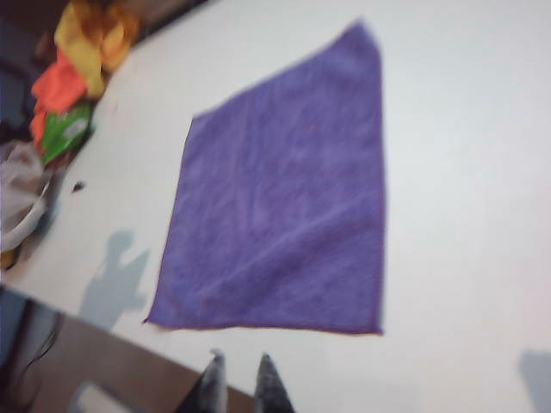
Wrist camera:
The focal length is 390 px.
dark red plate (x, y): not visible
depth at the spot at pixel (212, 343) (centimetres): 37.8
